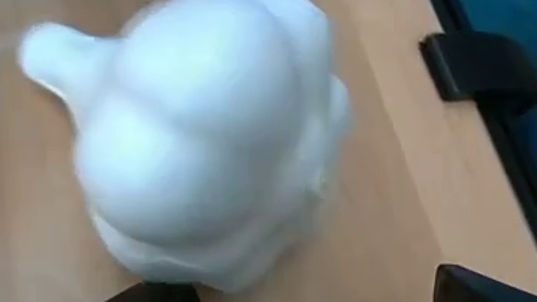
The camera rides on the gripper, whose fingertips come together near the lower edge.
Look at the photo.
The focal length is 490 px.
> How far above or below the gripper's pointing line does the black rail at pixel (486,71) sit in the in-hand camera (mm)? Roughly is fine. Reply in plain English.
You need 43 mm up.
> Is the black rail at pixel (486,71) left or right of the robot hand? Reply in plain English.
Easy: right.
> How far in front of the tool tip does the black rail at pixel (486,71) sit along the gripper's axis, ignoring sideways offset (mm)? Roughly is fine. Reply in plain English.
81 mm along the approach axis.
